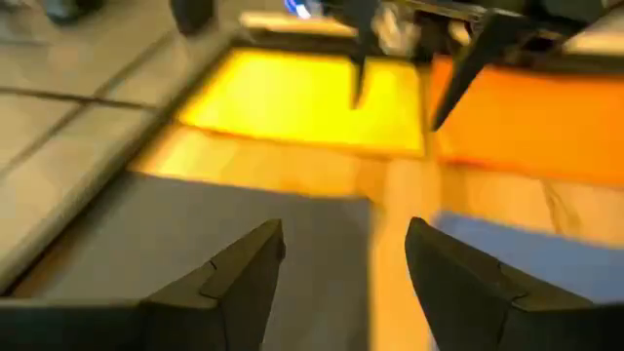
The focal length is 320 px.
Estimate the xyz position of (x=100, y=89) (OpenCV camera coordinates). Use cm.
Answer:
(-145.1, -60.6, 212.5)

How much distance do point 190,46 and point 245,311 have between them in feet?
9.31

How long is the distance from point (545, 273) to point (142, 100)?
2.23m

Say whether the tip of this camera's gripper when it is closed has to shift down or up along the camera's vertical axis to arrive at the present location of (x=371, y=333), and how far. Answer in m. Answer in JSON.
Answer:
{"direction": "down", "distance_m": 0.107}

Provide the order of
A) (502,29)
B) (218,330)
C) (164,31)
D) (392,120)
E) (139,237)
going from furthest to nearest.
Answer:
(164,31) → (392,120) → (139,237) → (502,29) → (218,330)

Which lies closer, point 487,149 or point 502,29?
point 502,29

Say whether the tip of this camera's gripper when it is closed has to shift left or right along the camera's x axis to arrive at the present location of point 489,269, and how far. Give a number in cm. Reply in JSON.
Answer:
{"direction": "right", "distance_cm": 2.8}

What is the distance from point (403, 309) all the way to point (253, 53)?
51.1 centimetres

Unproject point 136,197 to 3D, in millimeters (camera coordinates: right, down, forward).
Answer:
(-206, 22, 363)

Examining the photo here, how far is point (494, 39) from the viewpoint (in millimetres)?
197

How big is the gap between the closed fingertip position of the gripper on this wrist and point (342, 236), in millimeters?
212

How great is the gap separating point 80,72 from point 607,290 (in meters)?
2.96

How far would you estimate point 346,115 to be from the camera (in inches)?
17.78

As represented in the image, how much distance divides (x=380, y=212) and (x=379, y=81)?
0.857 feet

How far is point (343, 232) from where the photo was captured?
12.63 inches

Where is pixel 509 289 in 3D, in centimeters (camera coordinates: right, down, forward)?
(3.7, 2.1, 6.0)

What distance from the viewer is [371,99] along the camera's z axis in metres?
0.48

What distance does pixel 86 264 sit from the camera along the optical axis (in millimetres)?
306

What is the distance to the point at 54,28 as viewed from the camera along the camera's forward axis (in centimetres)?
285.8

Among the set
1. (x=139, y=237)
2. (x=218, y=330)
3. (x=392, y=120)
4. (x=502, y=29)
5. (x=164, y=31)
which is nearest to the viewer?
(x=218, y=330)

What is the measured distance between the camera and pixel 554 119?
42.6cm

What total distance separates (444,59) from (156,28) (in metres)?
2.98

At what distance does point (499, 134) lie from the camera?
41.1 cm

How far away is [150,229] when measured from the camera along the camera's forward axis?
0.33 meters

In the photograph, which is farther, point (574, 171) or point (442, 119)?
point (574, 171)

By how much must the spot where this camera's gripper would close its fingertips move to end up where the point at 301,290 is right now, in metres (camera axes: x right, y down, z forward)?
(-0.021, 0.081, 0.173)

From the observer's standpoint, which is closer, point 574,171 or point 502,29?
point 502,29
